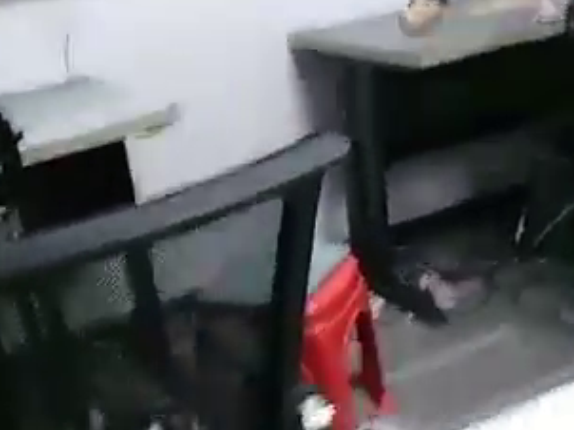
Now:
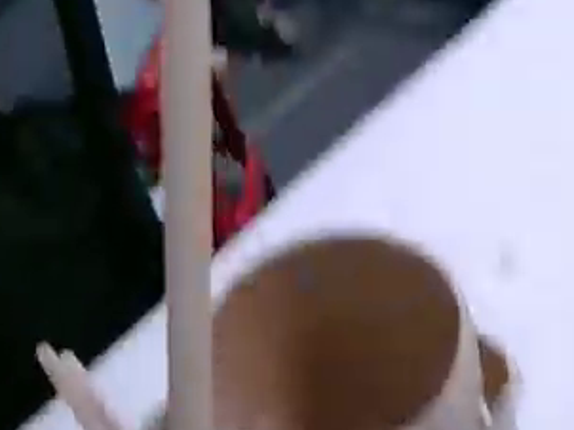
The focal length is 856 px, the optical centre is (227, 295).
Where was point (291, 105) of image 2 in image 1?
[435, 375]
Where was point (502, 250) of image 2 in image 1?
out of view
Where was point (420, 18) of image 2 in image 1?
out of view
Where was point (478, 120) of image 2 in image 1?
out of view
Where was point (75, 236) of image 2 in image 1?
out of view
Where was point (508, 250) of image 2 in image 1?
out of view
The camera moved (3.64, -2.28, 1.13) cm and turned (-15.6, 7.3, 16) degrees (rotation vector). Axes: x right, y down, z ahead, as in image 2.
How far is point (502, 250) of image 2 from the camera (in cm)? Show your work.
Match in image 1: out of view, so can't triangulate
Depth by eye: about 48.0 cm
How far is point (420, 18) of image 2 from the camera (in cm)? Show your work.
Match in image 1: out of view, so can't triangulate
Depth by eye: about 213.9 cm
